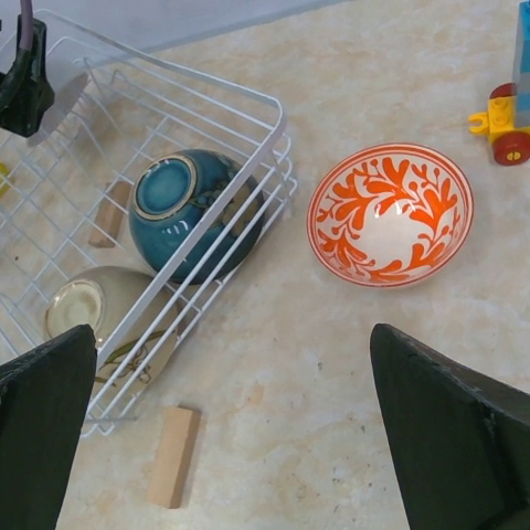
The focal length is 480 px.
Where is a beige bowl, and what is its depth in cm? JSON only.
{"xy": [97, 297], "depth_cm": 37.4}
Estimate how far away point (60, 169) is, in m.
0.604
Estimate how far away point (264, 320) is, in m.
0.409
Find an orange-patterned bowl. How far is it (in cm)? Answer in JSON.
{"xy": [390, 215], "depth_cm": 38.3}
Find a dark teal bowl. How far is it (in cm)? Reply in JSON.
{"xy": [181, 182], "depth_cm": 38.1}
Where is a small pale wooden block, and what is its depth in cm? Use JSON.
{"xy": [181, 419], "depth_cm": 38.8}
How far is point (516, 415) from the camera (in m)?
0.079
